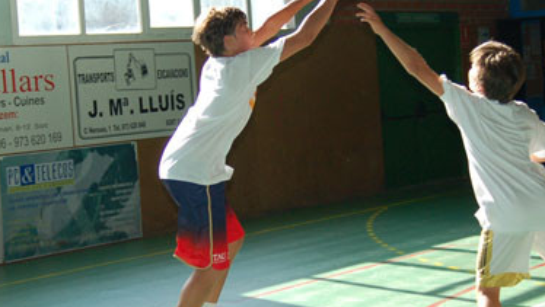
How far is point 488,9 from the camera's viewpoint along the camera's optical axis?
1775 centimetres

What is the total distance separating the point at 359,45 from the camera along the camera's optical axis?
15.3 m

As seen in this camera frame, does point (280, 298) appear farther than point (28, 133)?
No

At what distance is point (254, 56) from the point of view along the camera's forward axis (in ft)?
17.7

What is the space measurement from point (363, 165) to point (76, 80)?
520 cm

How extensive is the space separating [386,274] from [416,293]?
0.90 meters

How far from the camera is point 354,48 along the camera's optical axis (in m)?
15.3

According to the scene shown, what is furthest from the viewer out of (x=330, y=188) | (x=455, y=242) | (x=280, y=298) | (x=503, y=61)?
(x=330, y=188)

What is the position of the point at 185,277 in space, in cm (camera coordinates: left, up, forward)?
(81, -116, 959)

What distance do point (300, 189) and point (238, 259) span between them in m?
4.26

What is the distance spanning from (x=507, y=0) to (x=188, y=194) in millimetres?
13997

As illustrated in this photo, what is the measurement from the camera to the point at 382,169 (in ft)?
51.4

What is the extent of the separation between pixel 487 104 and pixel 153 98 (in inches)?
328

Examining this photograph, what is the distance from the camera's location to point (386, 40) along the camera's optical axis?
4.91m

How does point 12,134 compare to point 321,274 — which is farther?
point 12,134

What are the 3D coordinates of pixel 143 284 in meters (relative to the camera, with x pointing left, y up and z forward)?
(1.19, -1.20, 9.41)

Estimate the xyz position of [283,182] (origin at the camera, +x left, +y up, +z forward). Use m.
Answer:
(-0.15, -0.41, 14.20)

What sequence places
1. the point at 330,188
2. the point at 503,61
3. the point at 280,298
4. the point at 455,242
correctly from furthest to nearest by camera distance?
the point at 330,188 > the point at 455,242 > the point at 280,298 > the point at 503,61

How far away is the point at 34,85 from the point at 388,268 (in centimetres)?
474

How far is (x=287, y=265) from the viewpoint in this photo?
9.80m

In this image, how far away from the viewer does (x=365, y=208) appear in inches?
544

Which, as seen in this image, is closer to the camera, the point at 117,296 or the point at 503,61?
the point at 503,61

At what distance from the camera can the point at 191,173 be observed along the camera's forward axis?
5366 millimetres
